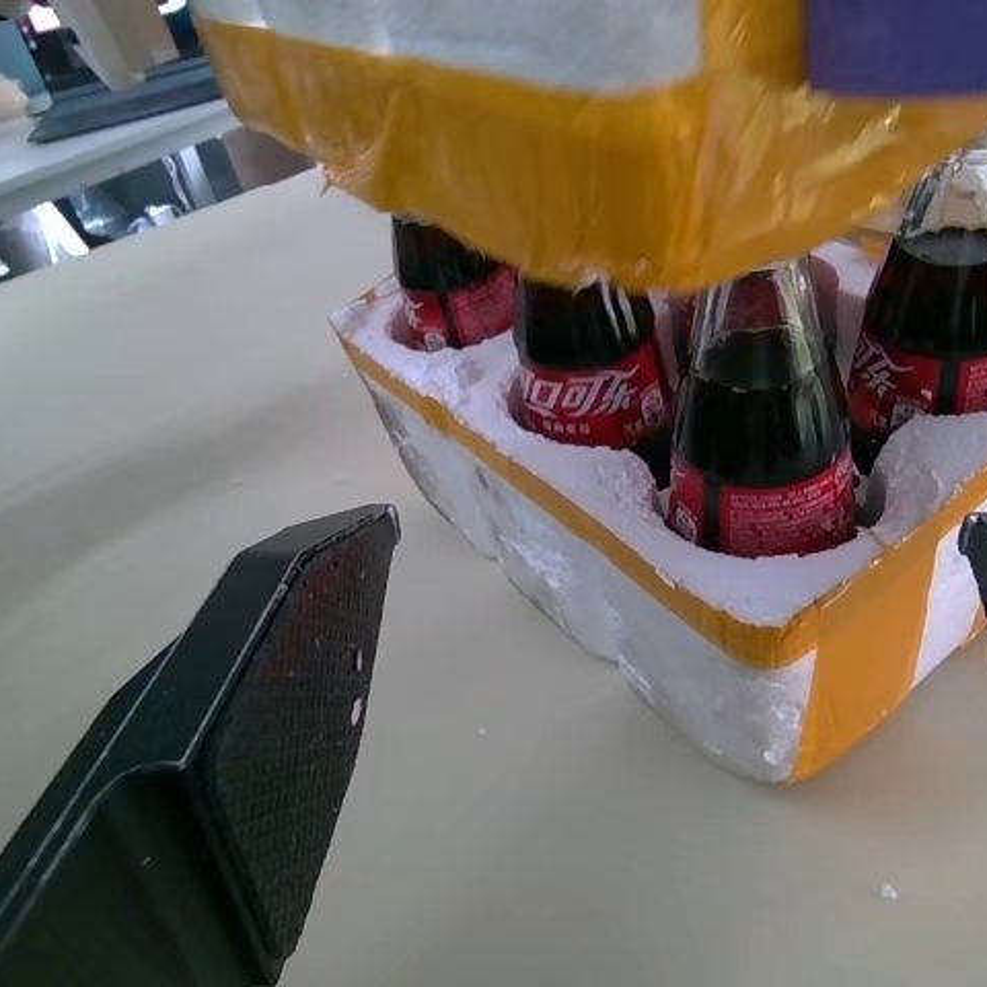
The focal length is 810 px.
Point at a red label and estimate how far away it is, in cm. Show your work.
Position in the image: (798, 519)
Opposite edges: (671, 506), (854, 504)
Span in the image = sqrt((854 - 671)^2 + (506 - 504)^2) = 183 px
Actual span: about 4.8 cm
Depth = focal length * actual span / span in the image = 810 * 4.8 / 183 = 21.2 cm
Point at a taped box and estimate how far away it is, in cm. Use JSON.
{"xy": [774, 659], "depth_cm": 19.3}
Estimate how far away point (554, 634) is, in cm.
32.8
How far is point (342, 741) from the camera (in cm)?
8.2
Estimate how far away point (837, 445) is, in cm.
20.5
